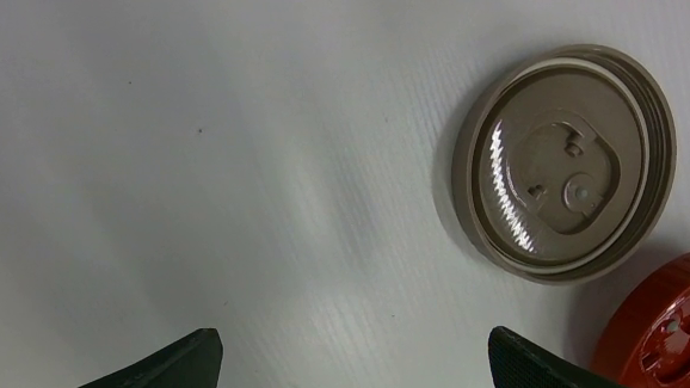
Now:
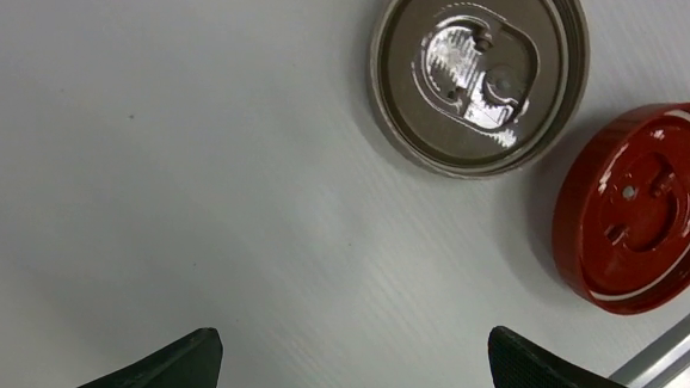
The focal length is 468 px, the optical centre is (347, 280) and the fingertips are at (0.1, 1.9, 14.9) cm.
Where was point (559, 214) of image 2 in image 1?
[608, 336]
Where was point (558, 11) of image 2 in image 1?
[649, 136]
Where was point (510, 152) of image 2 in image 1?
[569, 261]
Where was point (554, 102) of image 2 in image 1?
[622, 222]
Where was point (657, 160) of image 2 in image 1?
out of view
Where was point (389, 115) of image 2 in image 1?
[471, 196]
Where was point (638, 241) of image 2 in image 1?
[663, 371]
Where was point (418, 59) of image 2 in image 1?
[509, 150]
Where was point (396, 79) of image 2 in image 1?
[486, 165]
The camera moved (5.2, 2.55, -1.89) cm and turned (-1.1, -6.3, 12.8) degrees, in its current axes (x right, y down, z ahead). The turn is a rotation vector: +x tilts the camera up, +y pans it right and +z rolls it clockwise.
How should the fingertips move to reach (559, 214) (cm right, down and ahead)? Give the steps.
Same point in image 1: (608, 336)
Lens distortion: small
Without the rotation = (608, 336) rotated by (1.1, 6.3, -12.8) degrees = (685, 261)
Parallax in x = 685 − 559 = 126 px
Pixels from centre = 685 − 347 = 338 px
Depth = (focal length × move right − pixels from centre × move ahead) / parallax = (468 × 5.2 − 338 × (-1.89)) / 126 = (2433.6 − (-638.82)) / 126 = 3072.42 / 126 = 24.4 cm
Right of the camera = (x − centre x) × depth / focal length = (559 − 347) × 24.4 / 468 = 11.1 cm
Down from the camera = (y − centre y) × depth / focal length = (214 − 280) × 24.4 / 468 = -3.4 cm
From the fingertips = (right, down, depth) − fingertips = (11.1, -3.4, 24.4) − (0.1, 1.9, 14.9) = (11.0, -5.3, 9.5) cm
Between the fingers? no
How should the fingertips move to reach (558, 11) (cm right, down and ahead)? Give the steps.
Same point in image 1: (649, 136)
Lens distortion: small
Without the rotation = (649, 136) rotated by (1.1, 6.3, -12.8) degrees = (685, 39)
Parallax in x = 685 − 558 = 127 px
Pixels from centre = 685 − 347 = 338 px
Depth = (focal length × move right − pixels from centre × move ahead) / parallax = (468 × 5.2 − 338 × (-1.89)) / 127 = (2433.6 − (-638.82)) / 127 = 3072.42 / 127 = 24.2 cm
Right of the camera ≈ 11.1 cm
Down from the camera ≈ -14.1 cm
From the fingertips = (right, down, depth) − fingertips = (11.1, -14.1, 24.2) − (0.1, 1.9, 14.9) = (11.0, -16.0, 9.3) cm
Between the fingers? no
